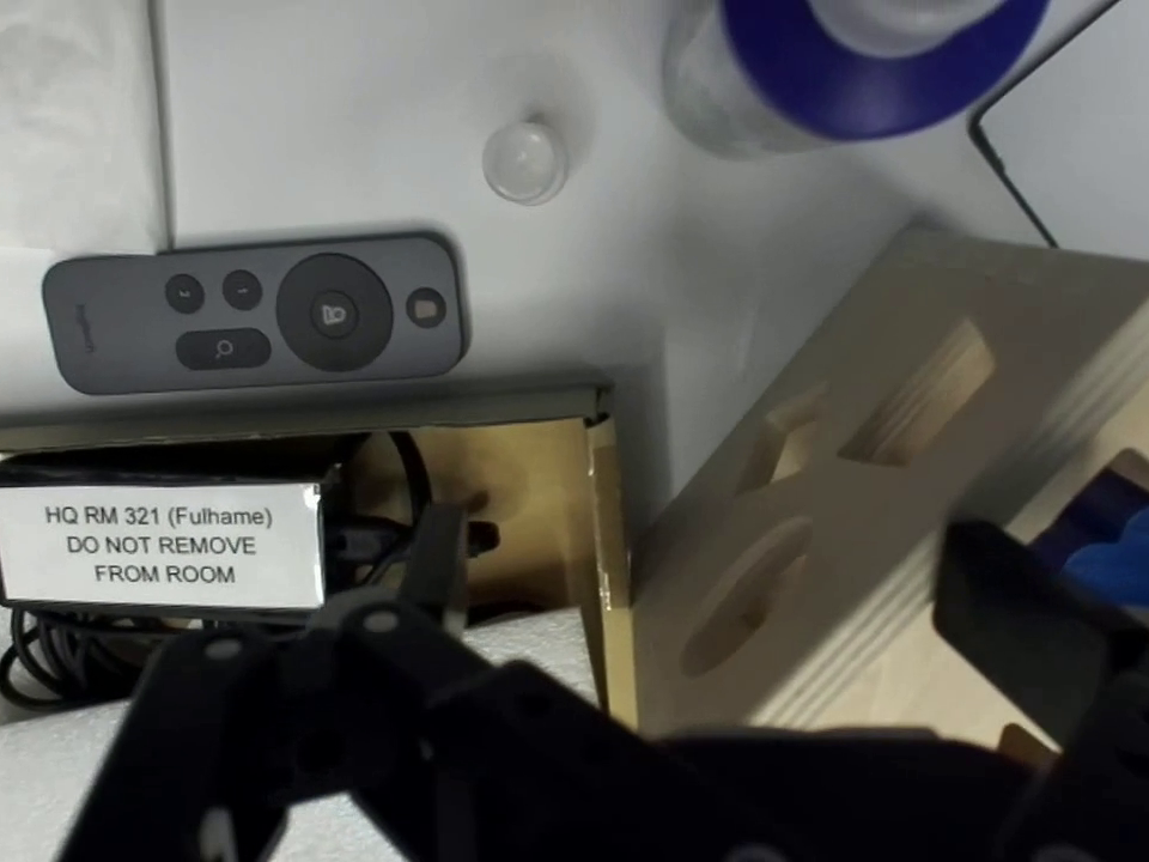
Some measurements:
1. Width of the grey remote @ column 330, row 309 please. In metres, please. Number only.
0.046
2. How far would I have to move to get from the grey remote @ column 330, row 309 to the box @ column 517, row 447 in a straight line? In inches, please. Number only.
3.0
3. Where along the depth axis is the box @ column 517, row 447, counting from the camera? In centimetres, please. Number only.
30.0
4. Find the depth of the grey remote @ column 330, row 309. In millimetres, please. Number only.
289
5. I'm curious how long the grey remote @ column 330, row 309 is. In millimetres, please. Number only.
141
